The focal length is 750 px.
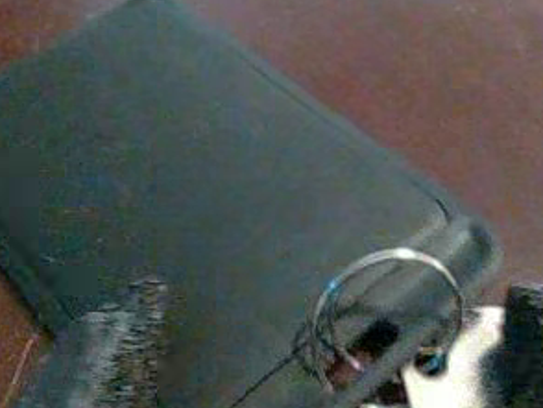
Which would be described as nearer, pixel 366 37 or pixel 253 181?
pixel 253 181

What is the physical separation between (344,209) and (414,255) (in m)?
0.016

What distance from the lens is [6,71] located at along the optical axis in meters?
0.160

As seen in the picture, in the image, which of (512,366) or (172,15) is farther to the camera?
(172,15)

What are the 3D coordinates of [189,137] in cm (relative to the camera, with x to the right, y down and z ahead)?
(-1.6, -1.3, 14.2)

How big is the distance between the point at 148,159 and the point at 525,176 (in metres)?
0.068

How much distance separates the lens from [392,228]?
124mm

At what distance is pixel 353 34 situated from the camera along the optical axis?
0.529 ft

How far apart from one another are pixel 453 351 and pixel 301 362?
0.076 ft

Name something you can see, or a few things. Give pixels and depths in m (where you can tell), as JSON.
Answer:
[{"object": "small silver key", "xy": [458, 392], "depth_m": 0.108}, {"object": "silver split ring", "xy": [381, 311]}, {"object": "flat black rectangular key fob", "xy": [185, 226], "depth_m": 0.128}]

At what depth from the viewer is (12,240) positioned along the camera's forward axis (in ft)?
0.426

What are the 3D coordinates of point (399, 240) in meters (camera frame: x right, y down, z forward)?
(0.021, 0.006, 0.122)

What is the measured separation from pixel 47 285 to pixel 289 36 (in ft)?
0.245

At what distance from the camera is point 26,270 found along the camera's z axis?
0.412ft

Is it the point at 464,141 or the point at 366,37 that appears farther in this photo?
the point at 366,37

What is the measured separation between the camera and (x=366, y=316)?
113mm

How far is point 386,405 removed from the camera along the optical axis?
0.362 feet

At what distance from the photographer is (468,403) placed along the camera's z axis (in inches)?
4.22
